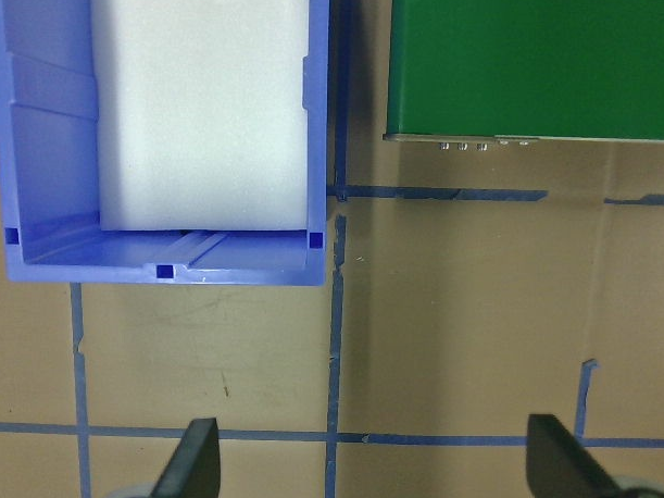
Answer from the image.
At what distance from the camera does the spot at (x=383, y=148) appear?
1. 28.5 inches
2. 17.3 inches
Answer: 2. 17.3 inches
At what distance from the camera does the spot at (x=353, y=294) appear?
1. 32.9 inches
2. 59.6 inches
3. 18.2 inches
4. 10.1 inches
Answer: 3. 18.2 inches
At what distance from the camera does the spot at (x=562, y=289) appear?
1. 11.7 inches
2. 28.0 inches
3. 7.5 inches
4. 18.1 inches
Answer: 4. 18.1 inches
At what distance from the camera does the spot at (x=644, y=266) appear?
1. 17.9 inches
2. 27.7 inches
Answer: 1. 17.9 inches
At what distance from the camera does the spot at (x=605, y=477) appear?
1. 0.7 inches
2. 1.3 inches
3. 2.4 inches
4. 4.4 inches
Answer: 4. 4.4 inches
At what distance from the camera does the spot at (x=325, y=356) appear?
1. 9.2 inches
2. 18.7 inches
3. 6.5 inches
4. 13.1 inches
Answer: 2. 18.7 inches
